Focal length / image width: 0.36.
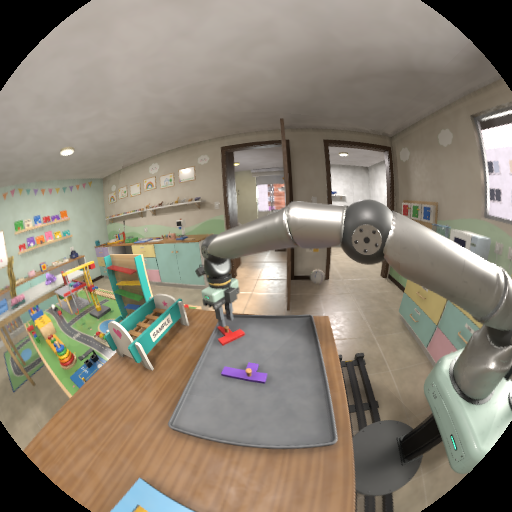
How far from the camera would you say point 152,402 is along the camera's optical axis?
284mm

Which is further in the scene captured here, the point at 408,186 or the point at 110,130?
the point at 408,186

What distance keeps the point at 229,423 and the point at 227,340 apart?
266 mm

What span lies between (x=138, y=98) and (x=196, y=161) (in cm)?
161.4

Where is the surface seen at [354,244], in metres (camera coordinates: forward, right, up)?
(0.223, 0.133, 0.016)

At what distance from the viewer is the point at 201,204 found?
2.74 m

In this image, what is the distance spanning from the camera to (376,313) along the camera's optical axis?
169.8 centimetres

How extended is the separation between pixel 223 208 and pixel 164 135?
143.6 cm

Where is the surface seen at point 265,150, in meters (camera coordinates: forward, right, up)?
(3.309, 0.193, 2.148)

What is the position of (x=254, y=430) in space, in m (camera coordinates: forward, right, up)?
(0.241, -0.003, -0.338)

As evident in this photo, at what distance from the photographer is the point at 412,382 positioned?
76.3cm

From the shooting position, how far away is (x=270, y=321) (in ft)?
2.00

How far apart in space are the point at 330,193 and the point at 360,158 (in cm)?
231.9

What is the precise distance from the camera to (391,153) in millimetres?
1937

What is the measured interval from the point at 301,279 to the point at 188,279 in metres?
1.72

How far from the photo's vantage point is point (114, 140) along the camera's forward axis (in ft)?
5.09

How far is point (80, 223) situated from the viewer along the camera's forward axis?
2.55 meters

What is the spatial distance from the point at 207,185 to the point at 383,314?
9.770 feet

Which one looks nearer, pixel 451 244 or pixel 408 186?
pixel 451 244

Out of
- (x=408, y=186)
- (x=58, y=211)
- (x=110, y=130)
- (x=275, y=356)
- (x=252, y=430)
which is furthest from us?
(x=58, y=211)

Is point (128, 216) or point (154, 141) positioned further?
point (128, 216)

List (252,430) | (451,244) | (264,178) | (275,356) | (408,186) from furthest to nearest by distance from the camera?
(264,178), (408,186), (275,356), (252,430), (451,244)

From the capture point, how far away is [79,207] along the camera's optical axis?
8.119 ft
